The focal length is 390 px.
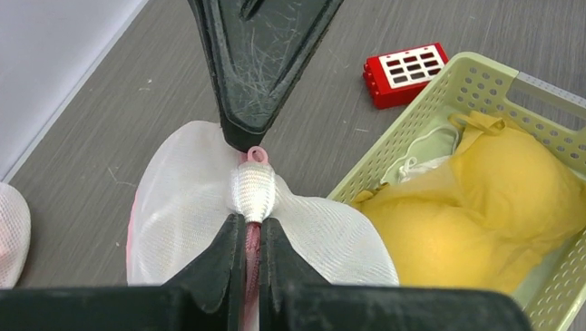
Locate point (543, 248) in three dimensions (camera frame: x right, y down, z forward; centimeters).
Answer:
(24.4, 8.2, 40.1)

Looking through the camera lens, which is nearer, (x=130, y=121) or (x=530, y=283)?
(x=530, y=283)

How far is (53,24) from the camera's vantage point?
0.558m

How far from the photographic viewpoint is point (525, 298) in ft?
1.292

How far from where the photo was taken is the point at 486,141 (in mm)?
439

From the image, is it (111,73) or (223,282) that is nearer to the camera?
(223,282)

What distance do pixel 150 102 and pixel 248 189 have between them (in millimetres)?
487

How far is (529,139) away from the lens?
44.4cm

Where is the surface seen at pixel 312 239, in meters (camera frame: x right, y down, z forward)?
(0.008, 0.033, 0.177)

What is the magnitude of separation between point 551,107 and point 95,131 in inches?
23.56

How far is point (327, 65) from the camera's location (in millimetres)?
575

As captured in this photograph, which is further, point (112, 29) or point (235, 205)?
point (112, 29)

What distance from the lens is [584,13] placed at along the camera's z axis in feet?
1.904

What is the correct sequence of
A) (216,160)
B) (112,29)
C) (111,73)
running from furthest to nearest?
(112,29) → (111,73) → (216,160)

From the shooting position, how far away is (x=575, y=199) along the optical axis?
425mm

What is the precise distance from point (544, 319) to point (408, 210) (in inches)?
5.57

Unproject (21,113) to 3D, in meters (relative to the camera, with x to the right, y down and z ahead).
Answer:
(-0.404, -0.077, 0.548)

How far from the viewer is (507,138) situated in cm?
44.0

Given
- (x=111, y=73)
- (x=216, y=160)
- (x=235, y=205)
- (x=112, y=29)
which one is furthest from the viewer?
(x=112, y=29)

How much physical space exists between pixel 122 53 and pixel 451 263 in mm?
571

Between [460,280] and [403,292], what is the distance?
0.385 metres

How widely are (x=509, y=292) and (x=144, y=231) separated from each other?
36.2 centimetres

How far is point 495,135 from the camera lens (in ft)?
1.464
